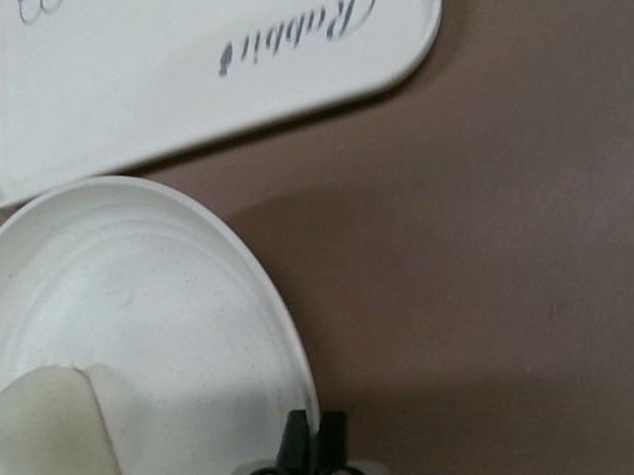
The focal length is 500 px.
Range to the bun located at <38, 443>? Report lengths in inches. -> 7.1
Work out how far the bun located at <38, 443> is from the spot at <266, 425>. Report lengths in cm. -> 8.2
